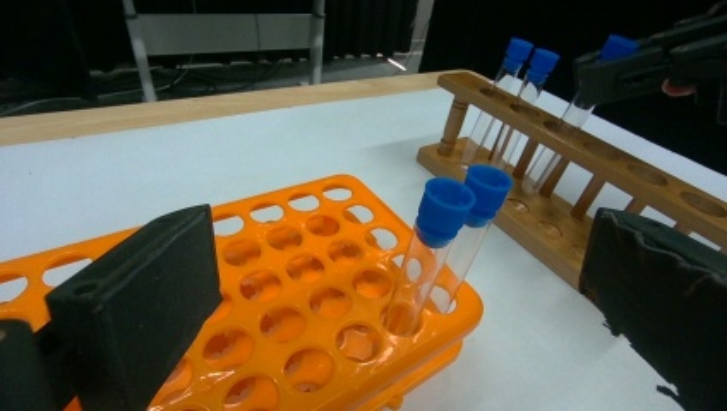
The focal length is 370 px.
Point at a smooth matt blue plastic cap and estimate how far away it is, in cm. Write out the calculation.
Position in the image: (448, 199)
Edge pixels: (425, 244), (456, 181)
Size in pixels = sqrt((456 - 425)^2 + (244 - 181)^2) = 70 px
Physical size: about 2.3 cm
Distance from the camera = focal length * physical size / size in pixels = 370 * 2.3 / 70 = 12.2 cm
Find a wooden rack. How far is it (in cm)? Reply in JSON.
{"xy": [546, 223], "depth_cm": 28.7}
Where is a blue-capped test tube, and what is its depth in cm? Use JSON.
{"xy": [486, 127], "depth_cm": 30.8}
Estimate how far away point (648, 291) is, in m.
0.068
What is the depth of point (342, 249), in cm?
19.4
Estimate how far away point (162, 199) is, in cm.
27.1
